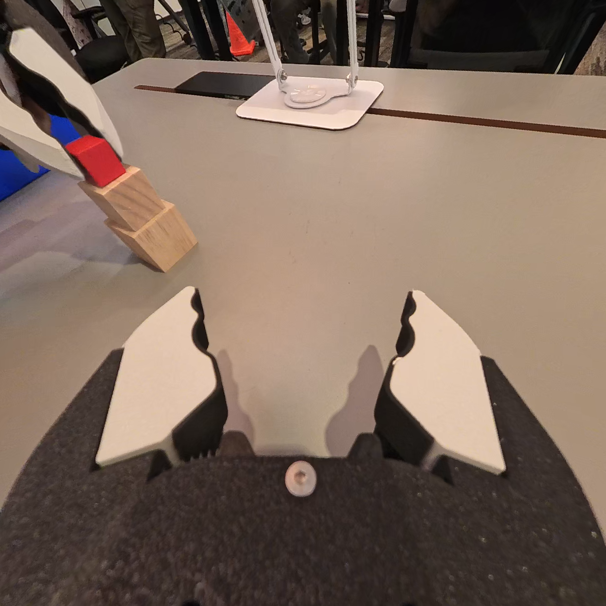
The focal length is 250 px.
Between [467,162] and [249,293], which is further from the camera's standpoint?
[467,162]

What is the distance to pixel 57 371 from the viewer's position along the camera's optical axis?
22.4 cm

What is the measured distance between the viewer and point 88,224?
1.091 ft

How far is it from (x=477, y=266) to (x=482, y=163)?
0.16 meters

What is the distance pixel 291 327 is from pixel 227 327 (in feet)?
0.19

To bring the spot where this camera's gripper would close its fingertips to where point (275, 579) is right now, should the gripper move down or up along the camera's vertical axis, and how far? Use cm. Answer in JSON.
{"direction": "down", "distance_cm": 5.0}

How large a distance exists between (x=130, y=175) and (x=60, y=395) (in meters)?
0.19

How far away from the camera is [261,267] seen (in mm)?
259

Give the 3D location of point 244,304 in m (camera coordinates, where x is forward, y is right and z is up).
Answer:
(0.237, -0.055, -0.001)

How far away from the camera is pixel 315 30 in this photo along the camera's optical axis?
2.00 m

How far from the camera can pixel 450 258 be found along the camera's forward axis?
0.24 metres

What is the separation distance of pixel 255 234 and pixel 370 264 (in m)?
0.13

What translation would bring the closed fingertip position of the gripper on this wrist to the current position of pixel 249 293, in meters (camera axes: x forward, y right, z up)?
(0.100, -0.051, 0.000)

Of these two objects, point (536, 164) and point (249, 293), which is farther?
point (536, 164)

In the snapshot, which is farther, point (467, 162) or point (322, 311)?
point (467, 162)

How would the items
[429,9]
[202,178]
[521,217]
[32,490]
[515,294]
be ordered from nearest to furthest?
[32,490] → [515,294] → [521,217] → [202,178] → [429,9]

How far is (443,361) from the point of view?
8.1 cm

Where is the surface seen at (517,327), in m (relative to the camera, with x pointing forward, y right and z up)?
(0.195, 0.165, -0.019)

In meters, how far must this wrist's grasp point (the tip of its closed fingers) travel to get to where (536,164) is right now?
0.34

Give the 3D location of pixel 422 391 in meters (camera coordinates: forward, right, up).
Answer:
(0.071, 0.034, -0.025)

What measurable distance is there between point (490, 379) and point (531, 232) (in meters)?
0.25

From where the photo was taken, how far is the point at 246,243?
279 millimetres

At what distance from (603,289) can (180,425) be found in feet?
1.01

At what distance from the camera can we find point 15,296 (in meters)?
0.28

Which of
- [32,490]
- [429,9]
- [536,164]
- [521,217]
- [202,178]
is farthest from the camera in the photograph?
[429,9]

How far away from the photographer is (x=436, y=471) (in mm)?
60

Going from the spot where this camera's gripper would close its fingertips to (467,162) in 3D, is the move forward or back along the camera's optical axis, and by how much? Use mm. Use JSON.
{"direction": "forward", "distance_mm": 163}
